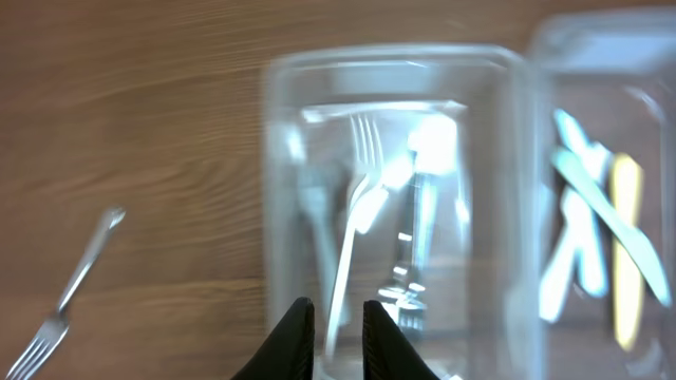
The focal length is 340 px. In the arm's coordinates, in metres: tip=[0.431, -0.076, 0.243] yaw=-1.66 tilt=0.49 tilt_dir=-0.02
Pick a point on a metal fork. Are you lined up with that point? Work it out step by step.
Metal fork: at (53, 330)
Spot straight below the gripper: (346, 234)
Offset right in the picture ≈ -0.306 m
Offset up in the picture ≈ -0.106 m
Picture right, in the arm's axes = (cos(yaw), sin(yaw)) = (cos(-1.66), sin(-1.66)) = (-0.089, -0.996)
Picture up, in the arm's axes = (-sin(yaw), cos(yaw)) = (0.996, -0.089)
Move = offset right * picture right + offset up * picture up = -0.306 * (-0.089, -0.996) + (-0.106) * (0.996, -0.089) = (-0.078, 0.314) m
Target = tip + move = (0.431, -0.076) + (-0.078, 0.314) = (0.353, 0.238) m
Distance to move = sqrt((-0.078)^2 + 0.314^2) = 0.324 m
Lined up (within 0.02 m)? 0.324 >= 0.02, so no
